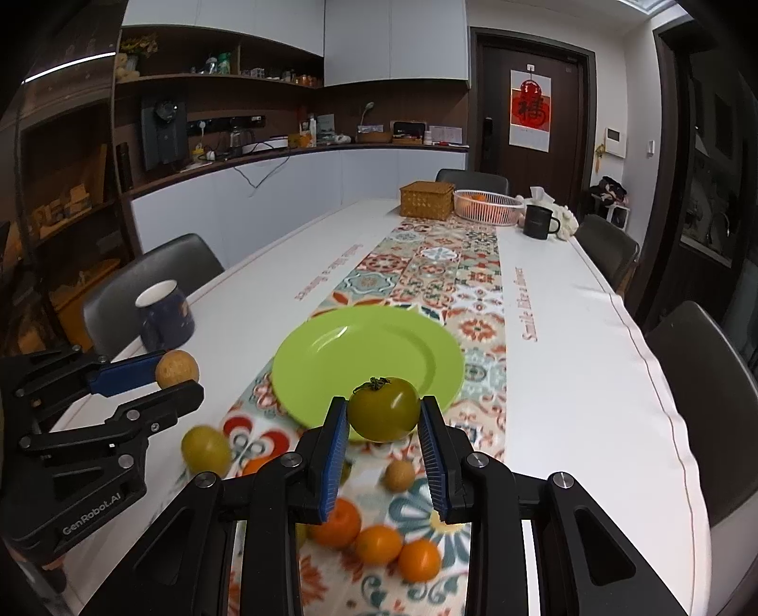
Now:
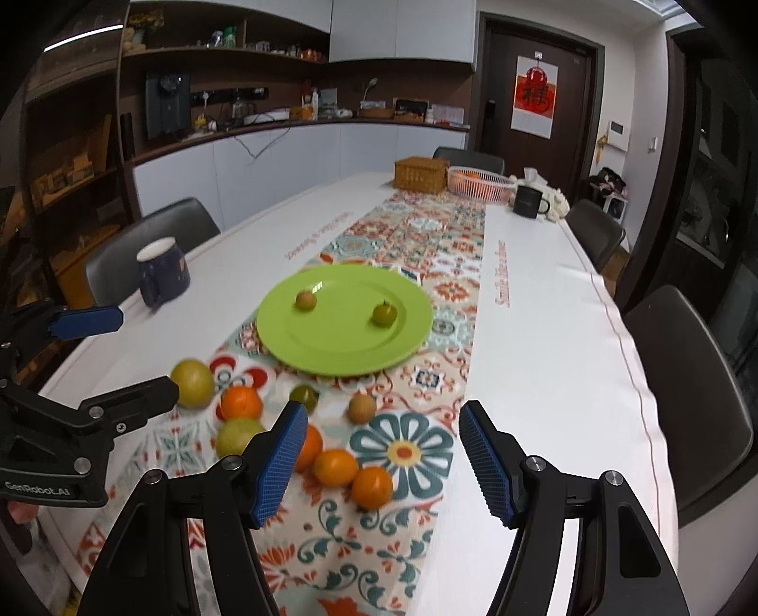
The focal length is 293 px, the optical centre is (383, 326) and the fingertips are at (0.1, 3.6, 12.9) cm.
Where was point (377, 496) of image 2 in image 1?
[426, 571]
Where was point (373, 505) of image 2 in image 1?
[420, 578]
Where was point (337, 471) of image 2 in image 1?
[382, 551]
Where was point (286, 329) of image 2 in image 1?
[305, 383]
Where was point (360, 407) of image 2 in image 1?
[398, 475]
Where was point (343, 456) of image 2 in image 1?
[385, 532]
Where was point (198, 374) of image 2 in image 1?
[212, 443]
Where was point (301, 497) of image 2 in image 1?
[340, 574]
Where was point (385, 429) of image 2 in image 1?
[425, 494]
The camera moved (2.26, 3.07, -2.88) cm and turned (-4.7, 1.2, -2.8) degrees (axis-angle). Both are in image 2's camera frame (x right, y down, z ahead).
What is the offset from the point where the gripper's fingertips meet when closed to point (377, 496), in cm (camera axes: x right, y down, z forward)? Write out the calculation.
In image 1: (426, 571)
Lens distortion: too large to triangulate
Estimated depth ≈ 18.6 cm
Right of the camera ≈ -0.4 cm
Down from the camera ≈ 12.2 cm
From the fingertips = (right, down, depth) - fingertips = (-0.4, 12.2, 18.6) - (0.1, 3.6, 12.9) = (-0.5, 8.6, 5.7) cm
Is that point where the fingertips would close? no
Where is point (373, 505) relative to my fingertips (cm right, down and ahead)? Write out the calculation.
In image 1: (420, 578)
Lens distortion: too large to triangulate
Estimated depth ≈ 18.6 cm
Right of the camera ≈ -0.8 cm
Down from the camera ≈ 13.1 cm
From the fingertips = (right, down, depth) - fingertips = (-0.8, 13.1, 18.6) - (0.1, 3.6, 12.9) = (-0.9, 9.5, 5.7) cm
Is that point where the fingertips would close? no
